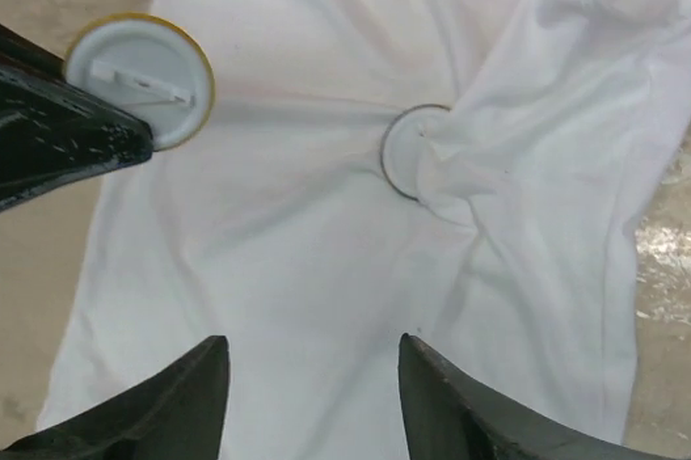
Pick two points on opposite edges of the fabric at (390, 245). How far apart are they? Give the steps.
Real span ≈ 28.1 cm
Endpoints: (117, 174), (633, 309)
Span in the image = √((633 − 117)² + (309 − 174)²) = 533 px
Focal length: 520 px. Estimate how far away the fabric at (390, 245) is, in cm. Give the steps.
Distance = focal length × real span ÷ span in the image = 520 × 28.1 ÷ 533 = 27.4 cm
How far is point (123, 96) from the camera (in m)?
0.15
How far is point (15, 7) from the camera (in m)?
0.35
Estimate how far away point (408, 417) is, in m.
0.13
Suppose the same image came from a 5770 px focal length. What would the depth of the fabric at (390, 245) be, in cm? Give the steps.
Distance = focal length × real span ÷ span in the image = 5770 × 28.1 ÷ 533 = 304.2 cm
